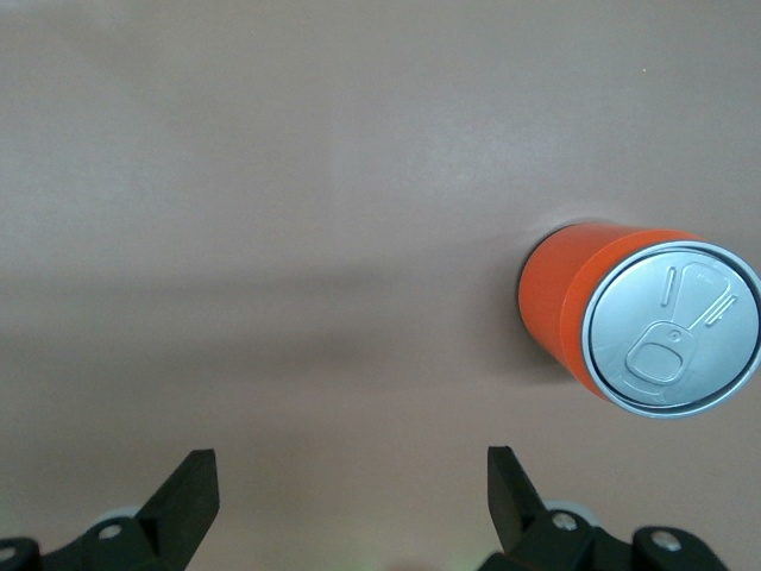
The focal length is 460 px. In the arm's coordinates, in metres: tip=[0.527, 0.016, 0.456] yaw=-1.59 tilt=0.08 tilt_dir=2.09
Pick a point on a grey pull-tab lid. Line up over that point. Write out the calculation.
Grey pull-tab lid: at (675, 331)
Spot straight below the gripper: (396, 277)
Offset right in the image: about 0.258 m
Offset up in the image: about -0.022 m
Image right, in the arm's axes = (cos(yaw), sin(yaw)) = (cos(-1.59), sin(-1.59)) = (-0.019, -1.000)
Image up, in the arm's axes = (-sin(yaw), cos(yaw)) = (1.000, -0.019)
Move = offset right * image right + offset up * image up = 0.258 * (-0.019, -1.000) + (-0.022) * (1.000, -0.019) = (-0.027, -0.258) m
Target = tip + move = (0.527, 0.016) + (-0.027, -0.258) = (0.500, -0.242) m
Distance to move = sqrt((-0.027)^2 + (-0.258)^2) = 0.259 m
Lined up before moving (within 0.02 m)? 0.259 >= 0.02, so no
